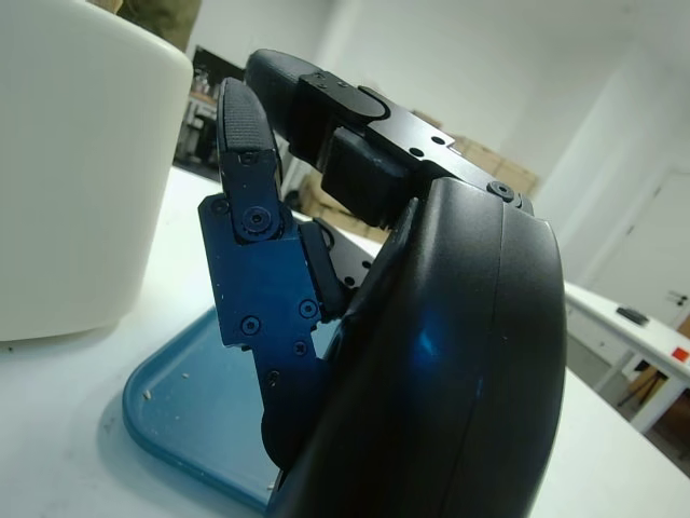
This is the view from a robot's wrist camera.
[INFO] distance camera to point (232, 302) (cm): 7.4
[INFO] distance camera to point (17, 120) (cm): 12.2
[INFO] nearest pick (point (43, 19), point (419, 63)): point (43, 19)
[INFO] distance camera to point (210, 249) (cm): 7.5
